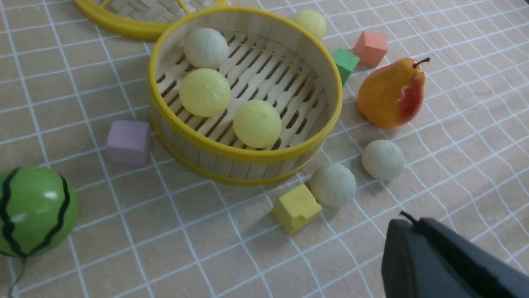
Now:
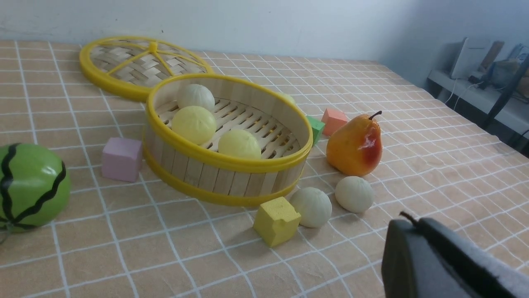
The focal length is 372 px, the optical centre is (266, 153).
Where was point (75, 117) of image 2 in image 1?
[73, 78]
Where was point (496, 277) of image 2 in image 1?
on the gripper
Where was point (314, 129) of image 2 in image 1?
[345, 73]
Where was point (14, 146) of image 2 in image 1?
[8, 181]
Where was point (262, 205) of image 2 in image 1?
[280, 196]
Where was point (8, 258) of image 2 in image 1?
[33, 279]
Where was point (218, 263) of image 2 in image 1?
[236, 263]
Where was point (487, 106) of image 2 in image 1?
out of view
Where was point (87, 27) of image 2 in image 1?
out of view
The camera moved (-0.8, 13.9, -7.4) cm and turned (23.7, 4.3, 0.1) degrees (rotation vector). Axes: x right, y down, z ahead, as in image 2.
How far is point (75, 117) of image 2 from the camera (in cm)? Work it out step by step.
Match in image 1: (73, 78)
Lens distortion: small
With the camera's turn undone = (73, 78) rotated by (-23.7, -4.3, -0.1) degrees = (35, 235)
Parallax in y = 235 - 117 = 118 px
Pixels from centre = 235 - 153 = 82 px
Depth = (focal length * move down - pixels from centre * move ahead) / parallax = (372 * 13.9 - 82 * (-7.4)) / 118 = (5170.8 - (-606.8)) / 118 = 5777.6 / 118 = 49.0 cm
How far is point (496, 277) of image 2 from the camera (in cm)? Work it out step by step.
Match in image 1: it moves with the camera, so can't triangulate
Estimated depth: about 8.7 cm
